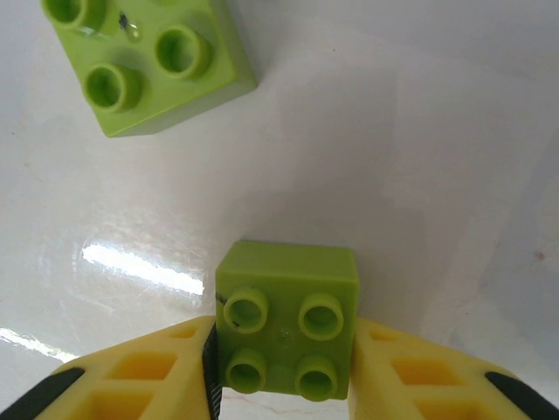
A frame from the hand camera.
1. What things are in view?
Two green toy bricks, a pair of yellow gripper fingers with black parts, and a shiny whitish surface.
2. Estimate the distance from the camera to the point at (325, 99). In inches, please.
3.2
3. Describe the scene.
A gripper with yellow fingers is at the bottom of the view, with a green studded toy brick between its fingertips. Another green brick sits at the upper left, partly cut off by the edge of the photo. The pale, glossy surface beneath shows bright reflections and soft shadows.
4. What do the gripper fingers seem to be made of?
Mostly yellow plastic
